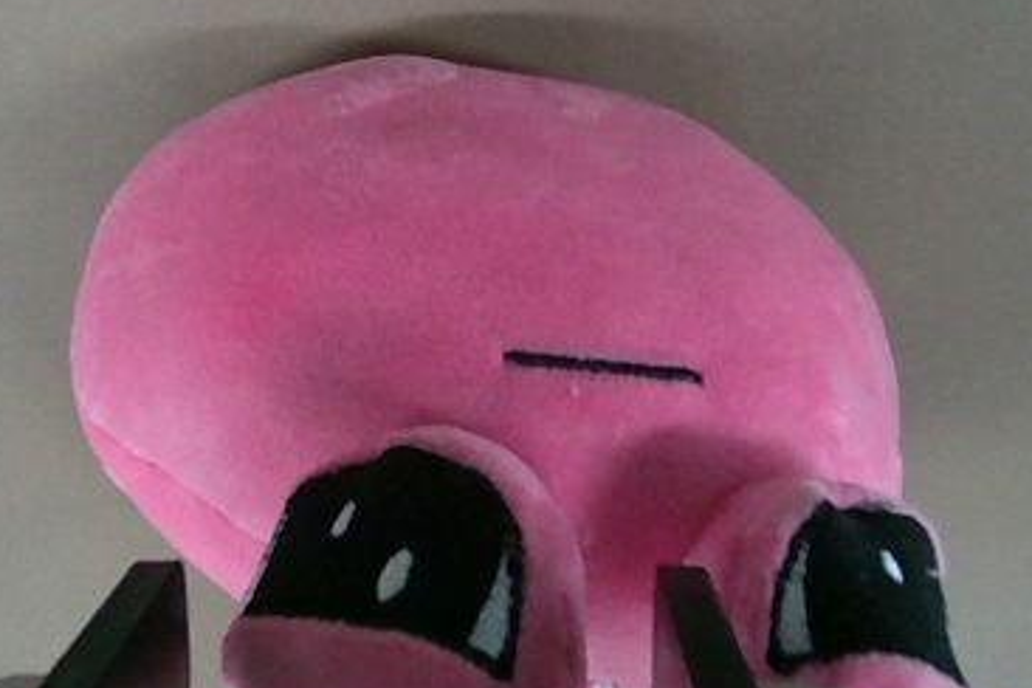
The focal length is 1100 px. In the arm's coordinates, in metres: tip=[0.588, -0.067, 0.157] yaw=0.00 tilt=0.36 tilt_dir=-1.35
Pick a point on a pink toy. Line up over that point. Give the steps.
Pink toy: at (455, 351)
Going straight down, the gripper lands at: (416, 650)
Gap right in the picture ≈ 0.009 m
Gap up in the picture ≈ 0.028 m
Picture right, in the arm's axes = (cos(yaw), sin(yaw)) = (cos(0.00), sin(0.00)) = (1.000, 0.000)
Picture up, in the arm's axes = (-sin(yaw), cos(yaw)) = (0.000, 1.000)
Move = gap right × picture right + gap up × picture up = 0.009 × (1.000, 0.000) + 0.028 × (0.000, 1.000) = (0.009, 0.028) m
Target = tip + move = (0.588, -0.067) + (0.009, 0.028) = (0.597, -0.039) m
Distance to move = √(0.009² + 0.028²) = 0.029 m
Lined up to begin with (within 0.02 m)? 0.029 ≥ 0.02, so no
